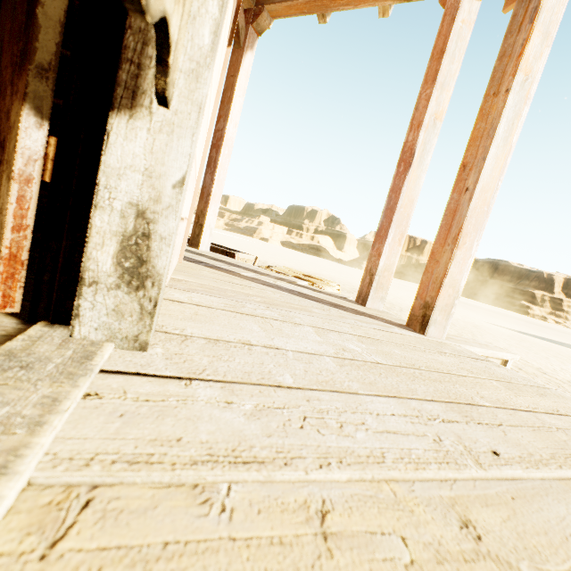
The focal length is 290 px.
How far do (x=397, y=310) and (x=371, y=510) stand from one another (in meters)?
6.92

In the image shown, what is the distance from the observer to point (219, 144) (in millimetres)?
3211

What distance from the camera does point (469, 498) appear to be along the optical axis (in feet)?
1.49

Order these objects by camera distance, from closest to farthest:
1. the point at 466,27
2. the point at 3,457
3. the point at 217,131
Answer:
1. the point at 3,457
2. the point at 466,27
3. the point at 217,131

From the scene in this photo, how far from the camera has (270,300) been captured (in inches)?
61.5

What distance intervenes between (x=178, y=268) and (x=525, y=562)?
1.76 meters

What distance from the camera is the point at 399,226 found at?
2322 millimetres

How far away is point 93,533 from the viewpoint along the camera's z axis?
26 cm

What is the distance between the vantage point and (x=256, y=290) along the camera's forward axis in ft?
5.72

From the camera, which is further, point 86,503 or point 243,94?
point 243,94

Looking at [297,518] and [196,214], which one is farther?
[196,214]

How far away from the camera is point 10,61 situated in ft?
2.20

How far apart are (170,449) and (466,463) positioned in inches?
20.8

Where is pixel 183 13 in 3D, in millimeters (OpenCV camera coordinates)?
(-158, -420, 442)

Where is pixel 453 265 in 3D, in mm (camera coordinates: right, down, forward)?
(1013, -121, 1720)

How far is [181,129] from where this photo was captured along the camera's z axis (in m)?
0.55

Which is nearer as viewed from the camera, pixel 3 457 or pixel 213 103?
pixel 3 457

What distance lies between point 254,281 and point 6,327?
1563 mm

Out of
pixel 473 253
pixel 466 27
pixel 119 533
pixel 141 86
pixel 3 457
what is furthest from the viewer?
pixel 466 27

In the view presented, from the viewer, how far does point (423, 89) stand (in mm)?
2287

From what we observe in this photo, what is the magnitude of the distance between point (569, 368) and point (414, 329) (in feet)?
19.0

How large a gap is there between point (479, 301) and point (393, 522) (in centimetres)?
9477

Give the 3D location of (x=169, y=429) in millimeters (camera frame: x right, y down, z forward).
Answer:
(-169, 209, 414)
